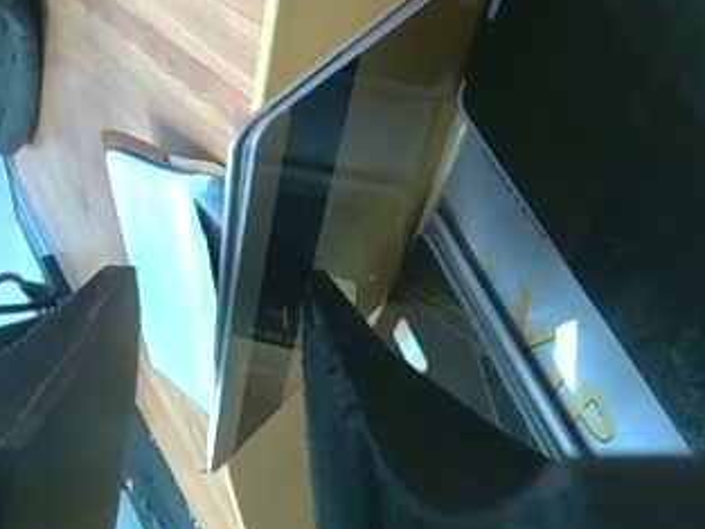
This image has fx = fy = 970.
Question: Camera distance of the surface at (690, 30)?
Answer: 10.7 cm

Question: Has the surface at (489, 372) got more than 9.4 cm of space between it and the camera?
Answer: yep

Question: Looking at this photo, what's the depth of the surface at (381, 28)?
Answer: 12.7 cm

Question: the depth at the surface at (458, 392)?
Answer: 17.6 cm

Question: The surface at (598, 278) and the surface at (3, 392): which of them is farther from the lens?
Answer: the surface at (598, 278)

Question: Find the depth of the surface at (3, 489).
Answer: 8.4 cm

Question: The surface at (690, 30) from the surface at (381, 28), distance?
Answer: 3.9 cm

